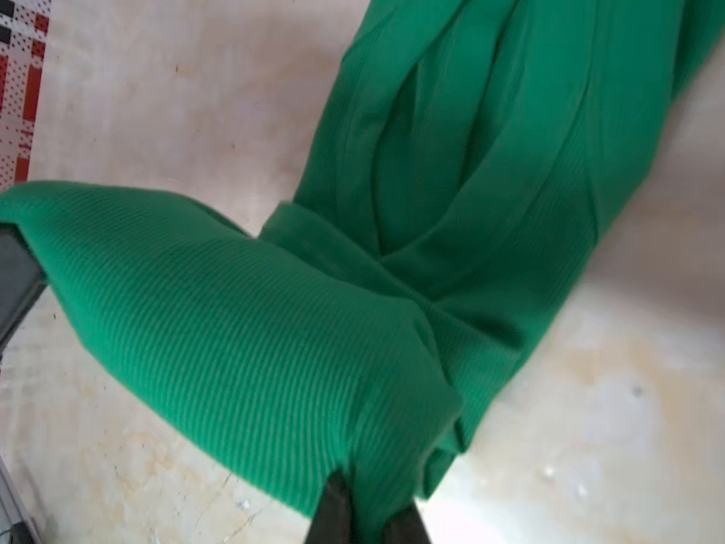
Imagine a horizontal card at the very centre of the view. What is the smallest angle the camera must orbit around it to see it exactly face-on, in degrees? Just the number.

35

